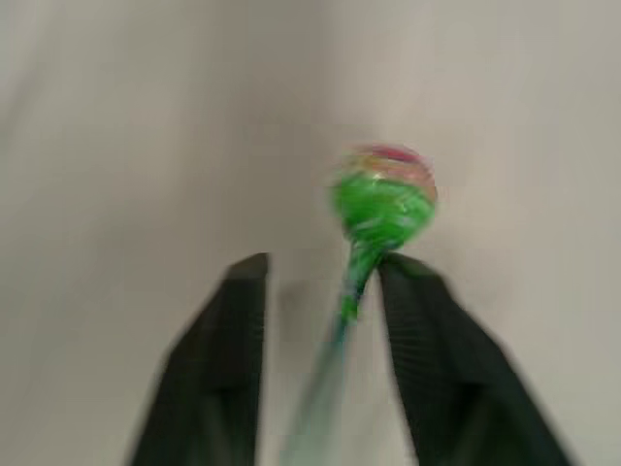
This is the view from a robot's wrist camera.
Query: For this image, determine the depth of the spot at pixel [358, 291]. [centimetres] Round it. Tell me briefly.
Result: 10 cm from the camera.
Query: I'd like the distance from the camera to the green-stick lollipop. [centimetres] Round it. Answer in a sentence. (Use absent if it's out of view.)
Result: It's 9 cm away.
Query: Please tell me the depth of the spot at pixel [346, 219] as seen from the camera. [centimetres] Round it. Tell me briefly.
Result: Estimated at 10 cm.
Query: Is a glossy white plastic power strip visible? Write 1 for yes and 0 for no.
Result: 0
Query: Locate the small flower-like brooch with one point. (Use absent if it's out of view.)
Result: absent
